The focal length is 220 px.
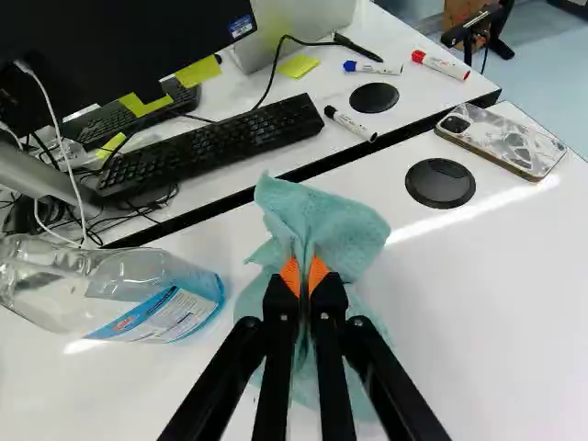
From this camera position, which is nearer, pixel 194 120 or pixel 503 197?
pixel 503 197

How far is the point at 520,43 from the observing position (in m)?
1.559

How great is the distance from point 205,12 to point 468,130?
42.3 centimetres

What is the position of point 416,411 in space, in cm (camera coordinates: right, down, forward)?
(4.4, 6.9, 8.2)

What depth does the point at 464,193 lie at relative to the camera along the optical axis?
29.8cm

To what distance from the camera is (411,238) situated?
0.946ft

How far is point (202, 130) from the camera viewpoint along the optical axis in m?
0.436

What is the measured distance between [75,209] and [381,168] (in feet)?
1.769

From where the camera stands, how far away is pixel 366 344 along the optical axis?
11.0 cm

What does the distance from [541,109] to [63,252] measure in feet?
6.861

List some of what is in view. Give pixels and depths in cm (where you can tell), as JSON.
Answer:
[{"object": "keyboard", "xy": [216, 146], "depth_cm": 39.9}, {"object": "clear bottle", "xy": [157, 294]}, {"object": "green towel", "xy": [331, 225], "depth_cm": 16.0}, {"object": "phone", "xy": [501, 140], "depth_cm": 31.5}, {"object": "round black cap", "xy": [440, 182], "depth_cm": 31.3}]

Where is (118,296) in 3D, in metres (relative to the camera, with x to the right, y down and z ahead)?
(-0.155, 0.057, 0.183)

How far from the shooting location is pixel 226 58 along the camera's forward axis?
0.617m

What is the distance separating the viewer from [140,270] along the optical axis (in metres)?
0.194

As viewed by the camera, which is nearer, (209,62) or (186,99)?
(209,62)

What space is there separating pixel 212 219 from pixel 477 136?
0.435 m

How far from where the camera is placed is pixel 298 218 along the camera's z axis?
6.30 inches

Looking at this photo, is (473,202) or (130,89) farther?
(130,89)
